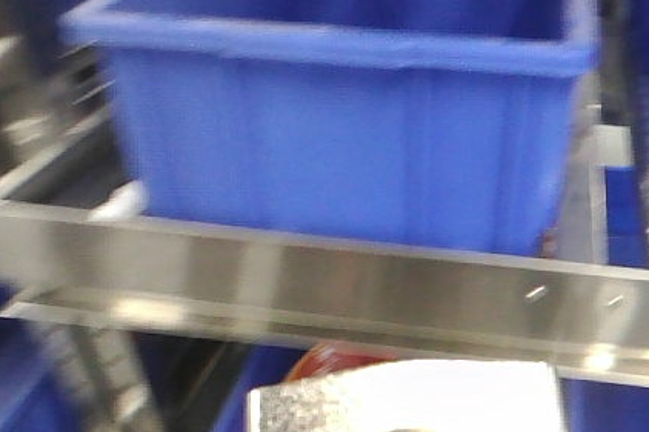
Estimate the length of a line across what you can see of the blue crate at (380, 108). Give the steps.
True span ~ 32.7 cm
Endpoints: (116, 108), (572, 108)
Apparent span = 572 - 116 = 456 px
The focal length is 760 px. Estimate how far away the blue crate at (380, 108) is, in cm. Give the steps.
Distance = focal length * true span / apparent span = 760 * 32.7 / 456 = 54.5 cm
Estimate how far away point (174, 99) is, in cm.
53.7
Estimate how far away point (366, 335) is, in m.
0.610
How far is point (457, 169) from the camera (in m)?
0.537
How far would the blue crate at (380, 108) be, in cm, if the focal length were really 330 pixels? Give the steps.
Distance = focal length * true span / apparent span = 330 * 32.7 / 456 = 23.7 cm
